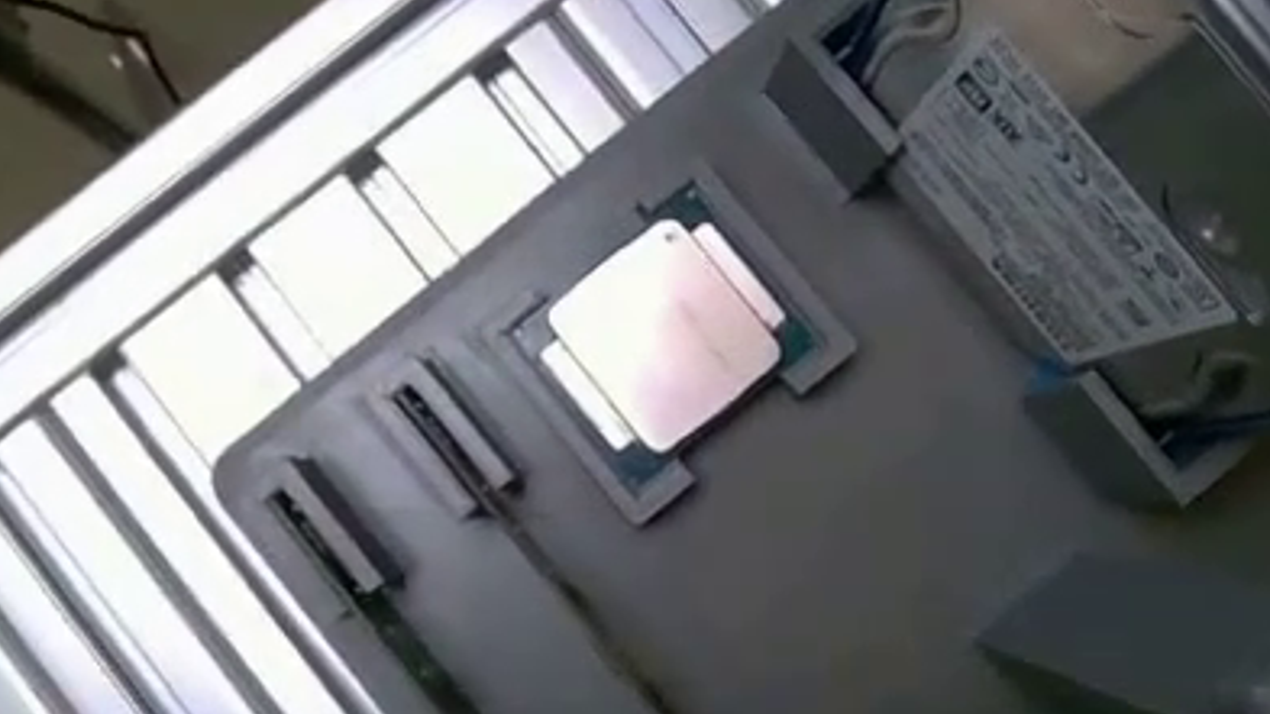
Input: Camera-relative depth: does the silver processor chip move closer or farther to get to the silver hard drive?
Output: closer
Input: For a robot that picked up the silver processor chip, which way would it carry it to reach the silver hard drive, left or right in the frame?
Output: right
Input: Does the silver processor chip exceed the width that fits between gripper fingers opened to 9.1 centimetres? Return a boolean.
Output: false
